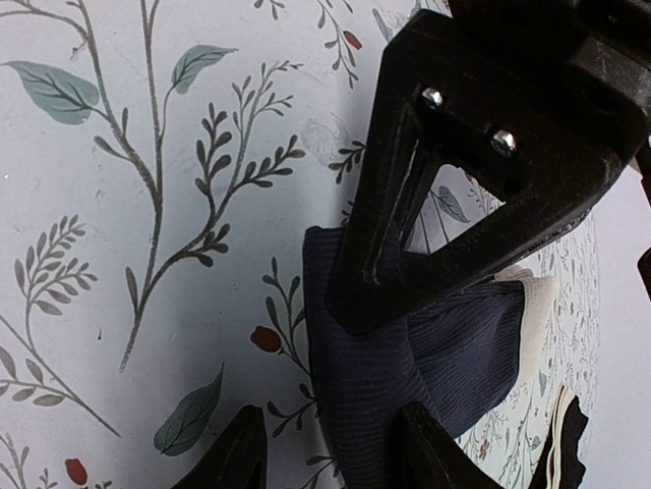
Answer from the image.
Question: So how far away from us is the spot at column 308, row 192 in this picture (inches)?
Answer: About 4.6 inches.

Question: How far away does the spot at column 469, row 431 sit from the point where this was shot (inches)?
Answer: About 6.6 inches.

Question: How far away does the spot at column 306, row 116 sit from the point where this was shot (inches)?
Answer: About 4.7 inches.

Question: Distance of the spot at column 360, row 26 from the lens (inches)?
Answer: About 5.8 inches.

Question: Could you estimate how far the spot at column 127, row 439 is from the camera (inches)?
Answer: About 2.8 inches.

